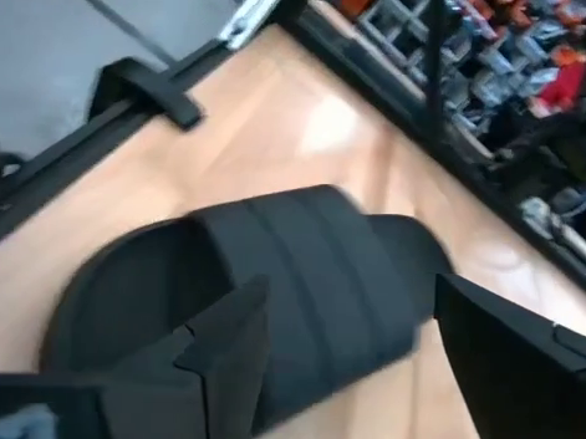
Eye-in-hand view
(1) Estimate the distance from the camera to the spot at (533, 73). No need to be exact.
Solution: 1751 mm.
(2) i need the depth for the spot at (395, 195)
No need to be exact.
Solution: 369 mm.
(3) Estimate the depth separation of the spot at (464, 85) relative to the spot at (357, 353). No need to be exact.
Solution: 1757 mm.
(4) The spot at (64, 384) nearer to the lens than the spot at (278, 77)? Write 1 for yes and 0 for no.
Solution: 1
(5) If I'm looking through this camera, how far away is the spot at (256, 90)? No need to be exact.
Solution: 333 mm.
